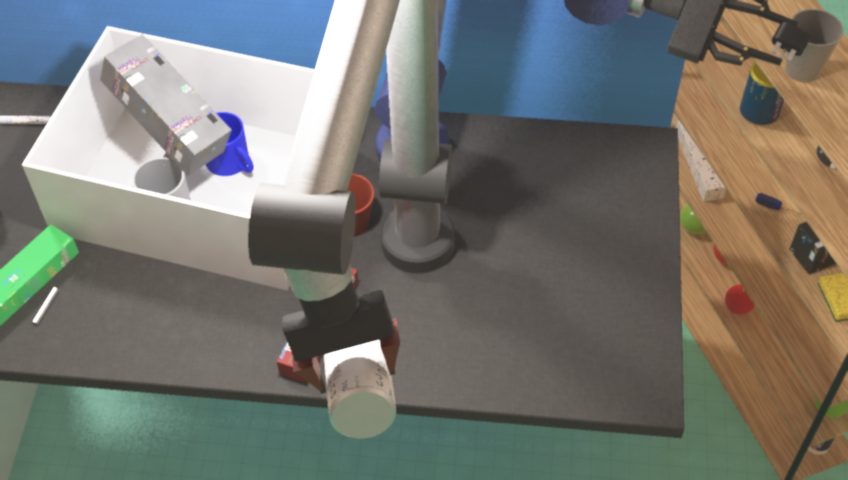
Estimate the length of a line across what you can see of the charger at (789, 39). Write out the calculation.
Physical span ~ 4.5 cm
Endpoints: (781, 57), (796, 27)
Apparent span = sqrt((796 - 781)**2 + (57 - 27)**2) = 34 px
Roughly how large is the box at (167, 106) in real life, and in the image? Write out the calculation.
Physical span ~ 21.7 cm
Endpoints: (115, 50), (213, 157)
Apparent span = sqrt((213 - 115)**2 + (157 - 50)**2) = 145 px
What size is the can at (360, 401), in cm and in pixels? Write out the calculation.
Physical span ~ 10.1 cm
Endpoints: (353, 347), (366, 437)
Apparent span = sqrt((366 - 353)**2 + (437 - 347)**2) = 91 px
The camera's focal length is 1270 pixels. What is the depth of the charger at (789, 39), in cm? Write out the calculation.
Distance from the camera = focal length * physical span / apparent span = 1270 * 4.5 / 34 = 168.1 cm
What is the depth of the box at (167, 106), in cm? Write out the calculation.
Distance from the camera = focal length * physical span / apparent span = 1270 * 21.7 / 145 = 190.1 cm
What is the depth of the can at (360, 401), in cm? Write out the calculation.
Distance from the camera = focal length * physical span / apparent span = 1270 * 10.1 / 91 = 141.0 cm
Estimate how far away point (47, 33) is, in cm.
229.5
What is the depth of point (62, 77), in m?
2.388
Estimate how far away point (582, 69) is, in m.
2.231
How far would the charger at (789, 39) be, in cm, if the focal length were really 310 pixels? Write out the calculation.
Distance from the camera = focal length * physical span / apparent span = 310 * 4.5 / 34 = 41.0 cm
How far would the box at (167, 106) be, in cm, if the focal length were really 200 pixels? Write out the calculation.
Distance from the camera = focal length * physical span / apparent span = 200 * 21.7 / 145 = 29.9 cm
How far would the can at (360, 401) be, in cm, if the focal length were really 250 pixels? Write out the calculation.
Distance from the camera = focal length * physical span / apparent span = 250 * 10.1 / 91 = 27.7 cm
